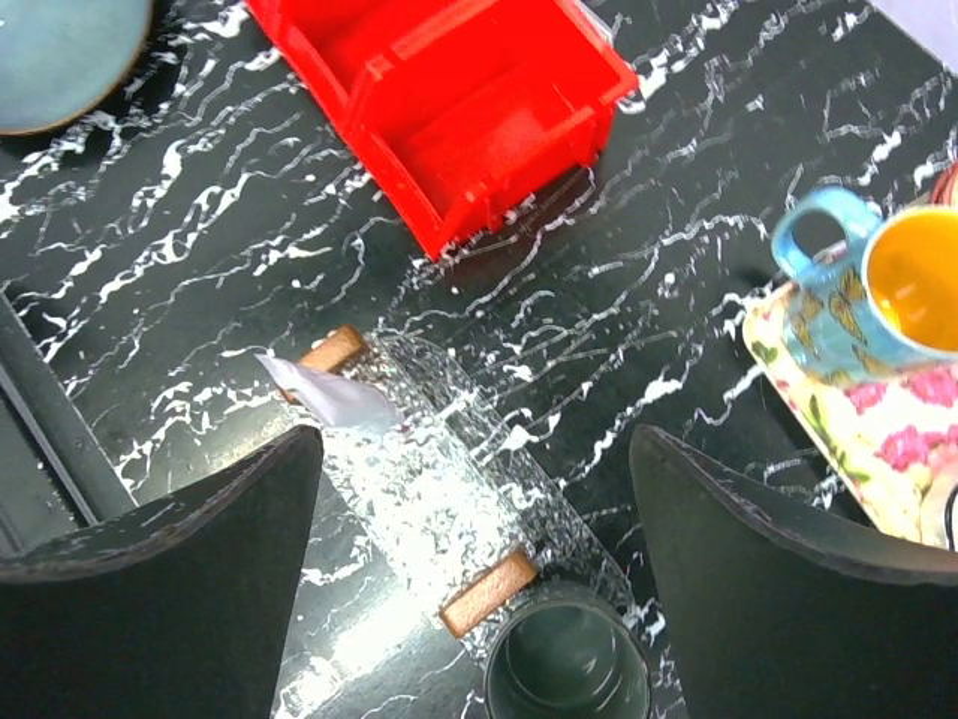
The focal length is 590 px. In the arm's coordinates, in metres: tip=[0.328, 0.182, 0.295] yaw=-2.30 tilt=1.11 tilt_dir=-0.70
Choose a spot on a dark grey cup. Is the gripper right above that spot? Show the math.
Dark grey cup: at (563, 659)
Going straight down, the gripper lands at: (506, 484)
Gap right in the picture ≈ 0.036 m
Gap up in the picture ≈ -0.115 m
Picture right, in the arm's axes = (cos(yaw), sin(yaw)) = (cos(-2.30), sin(-2.30)) = (-0.666, -0.746)
Picture up, in the arm's axes = (-sin(yaw), cos(yaw)) = (0.746, -0.666)
Move = gap right × picture right + gap up × picture up = 0.036 × (-0.666, -0.746) + (-0.115) × (0.746, -0.666) = (-0.110, 0.050) m
Target = tip + move = (0.328, 0.182) + (-0.110, 0.050) = (0.218, 0.232) m
Length of the move = √((-0.110)² + 0.050²) = 0.121 m
Lined up (within 0.02 m)? 0.121 ≥ 0.02, so no
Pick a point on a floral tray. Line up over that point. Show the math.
Floral tray: at (886, 435)
Going straight down, the gripper lands at: (506, 484)
Gap right in the picture ≈ 0.266 m
Gap up in the picture ≈ 0.030 m
Picture right, in the arm's axes = (cos(yaw), sin(yaw)) = (cos(-2.30), sin(-2.30)) = (-0.666, -0.746)
Picture up, in the arm's axes = (-sin(yaw), cos(yaw)) = (0.746, -0.666)
Move = gap right × picture right + gap up × picture up = 0.266 × (-0.666, -0.746) + 0.030 × (0.746, -0.666) = (-0.155, -0.218) m
Target = tip + move = (0.328, 0.182) + (-0.155, -0.218) = (0.173, -0.036) m
Length of the move = √((-0.155)² + (-0.218)²) = 0.267 m
Lined up before the move (within 0.02 m)? 0.267 ≥ 0.02, so no
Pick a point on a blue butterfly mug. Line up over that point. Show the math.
Blue butterfly mug: at (853, 295)
Going straight down, the gripper lands at: (506, 484)
Gap right in the picture ≈ 0.197 m
Gap up in the picture ≈ 0.096 m
Picture right, in the arm's axes = (cos(yaw), sin(yaw)) = (cos(-2.30), sin(-2.30)) = (-0.666, -0.746)
Picture up, in the arm's axes = (-sin(yaw), cos(yaw)) = (0.746, -0.666)
Move = gap right × picture right + gap up × picture up = 0.197 × (-0.666, -0.746) + 0.096 × (0.746, -0.666) = (-0.060, -0.211) m
Target = tip + move = (0.328, 0.182) + (-0.060, -0.211) = (0.268, -0.029) m
Length of the move = √((-0.060)² + (-0.211)²) = 0.219 m
Lined up before the move (within 0.02 m)? 0.219 ≥ 0.02, so no
